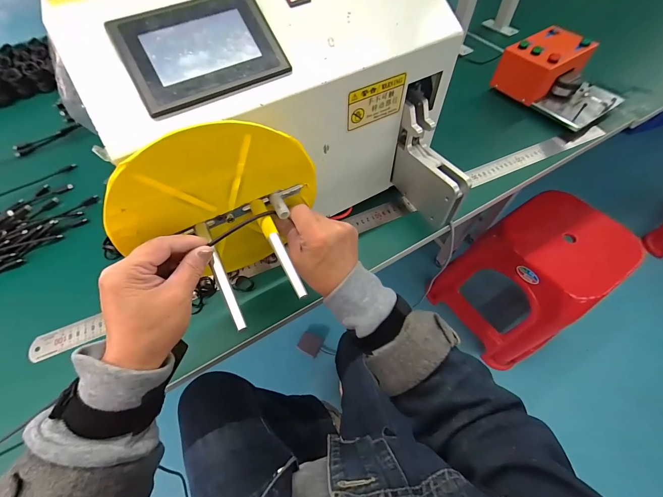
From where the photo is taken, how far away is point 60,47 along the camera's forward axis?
0.811 ft

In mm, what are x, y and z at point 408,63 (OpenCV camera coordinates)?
(88, -209, 320)

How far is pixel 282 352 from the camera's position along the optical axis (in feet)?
3.566

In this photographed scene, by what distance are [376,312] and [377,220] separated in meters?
0.229

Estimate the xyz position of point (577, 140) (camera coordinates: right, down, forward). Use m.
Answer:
(0.486, -0.213, 0.560)

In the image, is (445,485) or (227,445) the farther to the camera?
(227,445)

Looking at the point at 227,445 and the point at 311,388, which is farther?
the point at 311,388

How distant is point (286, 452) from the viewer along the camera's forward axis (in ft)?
1.626

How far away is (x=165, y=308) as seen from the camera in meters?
0.214

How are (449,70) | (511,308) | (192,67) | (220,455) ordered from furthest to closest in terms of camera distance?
(511,308)
(220,455)
(449,70)
(192,67)

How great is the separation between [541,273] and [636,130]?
2.020 meters

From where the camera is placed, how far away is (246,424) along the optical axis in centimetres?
49.9

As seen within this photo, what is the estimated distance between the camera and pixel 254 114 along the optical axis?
269 mm

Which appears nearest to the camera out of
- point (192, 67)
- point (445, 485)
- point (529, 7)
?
point (445, 485)

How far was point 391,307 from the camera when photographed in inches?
11.48

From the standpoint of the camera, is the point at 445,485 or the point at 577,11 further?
the point at 577,11

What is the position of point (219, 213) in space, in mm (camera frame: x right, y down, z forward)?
(-111, -34, 281)

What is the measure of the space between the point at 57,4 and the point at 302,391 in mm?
1100

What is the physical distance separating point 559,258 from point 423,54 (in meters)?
0.673

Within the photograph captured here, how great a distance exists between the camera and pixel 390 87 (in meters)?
0.332

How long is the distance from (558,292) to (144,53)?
89.3cm

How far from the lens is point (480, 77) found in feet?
2.407

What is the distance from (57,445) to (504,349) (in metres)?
1.111
